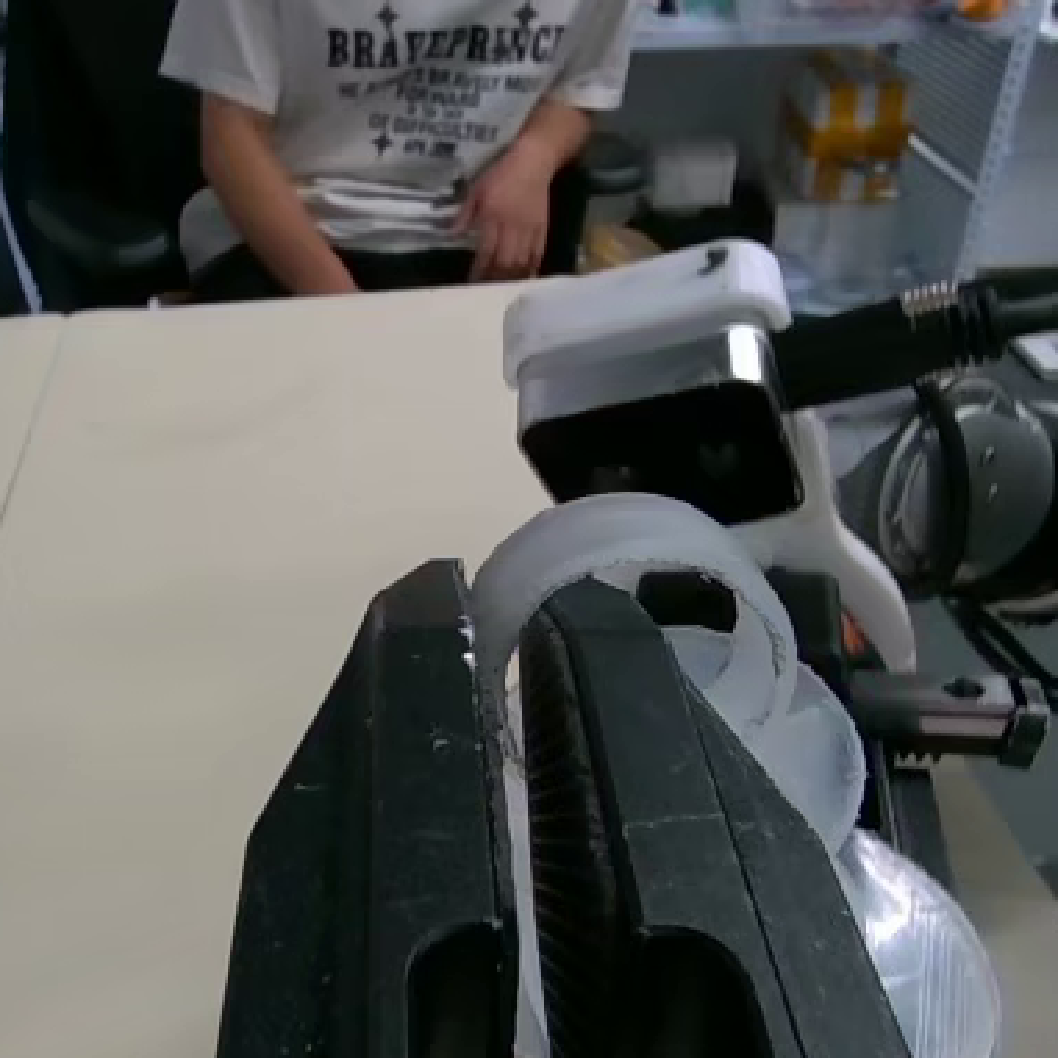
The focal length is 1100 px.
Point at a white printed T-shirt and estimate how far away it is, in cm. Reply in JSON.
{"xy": [415, 40], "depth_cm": 107.4}
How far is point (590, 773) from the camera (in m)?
0.070
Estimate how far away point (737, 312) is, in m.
0.167
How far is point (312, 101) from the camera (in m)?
1.097
